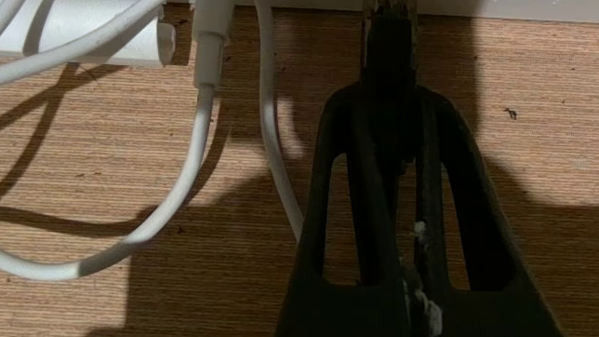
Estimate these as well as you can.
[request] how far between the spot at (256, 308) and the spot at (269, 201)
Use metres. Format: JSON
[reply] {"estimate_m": 0.024}
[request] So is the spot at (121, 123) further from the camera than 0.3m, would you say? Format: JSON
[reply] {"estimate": false}
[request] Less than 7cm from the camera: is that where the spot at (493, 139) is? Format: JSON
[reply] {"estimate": false}
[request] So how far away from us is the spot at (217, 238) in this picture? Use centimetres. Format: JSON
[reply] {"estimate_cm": 14.1}
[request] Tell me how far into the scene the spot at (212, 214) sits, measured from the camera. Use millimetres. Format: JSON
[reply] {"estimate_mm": 142}
